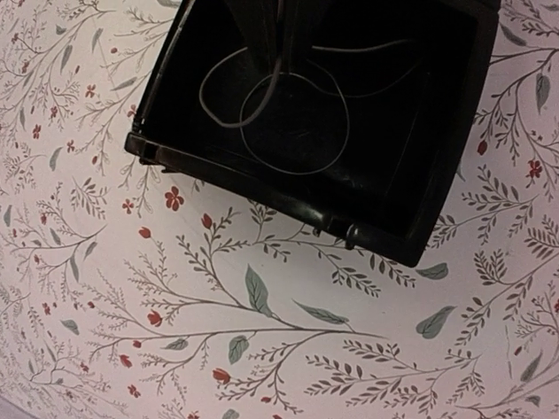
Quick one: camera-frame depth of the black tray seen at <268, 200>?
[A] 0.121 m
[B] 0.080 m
[A] 0.121 m
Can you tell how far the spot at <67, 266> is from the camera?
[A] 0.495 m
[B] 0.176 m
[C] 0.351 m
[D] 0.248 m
[D] 0.248 m
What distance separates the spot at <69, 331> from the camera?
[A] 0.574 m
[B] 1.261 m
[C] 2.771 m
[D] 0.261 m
[D] 0.261 m
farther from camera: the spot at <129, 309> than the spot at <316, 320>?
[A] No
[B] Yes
[B] Yes
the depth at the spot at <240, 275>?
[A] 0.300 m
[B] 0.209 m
[B] 0.209 m
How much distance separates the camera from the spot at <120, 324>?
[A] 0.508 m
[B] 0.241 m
[B] 0.241 m
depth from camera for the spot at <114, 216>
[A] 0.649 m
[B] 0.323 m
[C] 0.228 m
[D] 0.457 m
[C] 0.228 m
